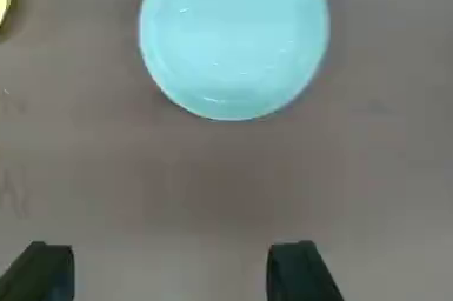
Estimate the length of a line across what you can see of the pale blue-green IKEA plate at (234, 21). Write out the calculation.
Real size: about 18.5 cm
Opposite edges: (140, 27), (328, 27)
Apparent size = 328 - 140 = 188 px
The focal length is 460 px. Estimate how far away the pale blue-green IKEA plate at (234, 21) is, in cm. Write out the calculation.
Depth = focal length * real size / apparent size = 460 * 18.5 / 188 = 45.3 cm
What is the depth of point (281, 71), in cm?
47.1
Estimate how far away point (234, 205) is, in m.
0.538
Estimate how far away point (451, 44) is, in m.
0.469
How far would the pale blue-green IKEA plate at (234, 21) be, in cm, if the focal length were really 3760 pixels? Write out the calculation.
Depth = focal length * real size / apparent size = 3760 * 18.5 / 188 = 370.0 cm
